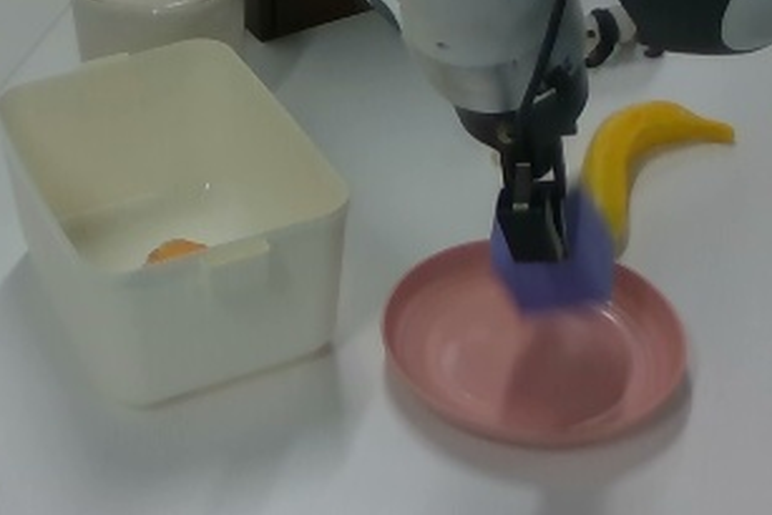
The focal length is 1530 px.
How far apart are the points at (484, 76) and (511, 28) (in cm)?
3.5
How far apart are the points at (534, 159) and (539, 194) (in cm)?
4.3
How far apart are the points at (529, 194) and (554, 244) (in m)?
0.04
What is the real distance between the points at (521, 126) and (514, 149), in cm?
2.3
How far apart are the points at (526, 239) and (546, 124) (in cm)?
7.8
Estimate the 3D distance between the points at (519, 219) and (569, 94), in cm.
7.8
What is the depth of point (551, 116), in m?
0.82
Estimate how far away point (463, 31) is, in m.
0.74
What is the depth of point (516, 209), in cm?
84.8
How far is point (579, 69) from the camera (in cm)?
82.4
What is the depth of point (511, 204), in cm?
85.0
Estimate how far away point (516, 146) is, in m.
0.84
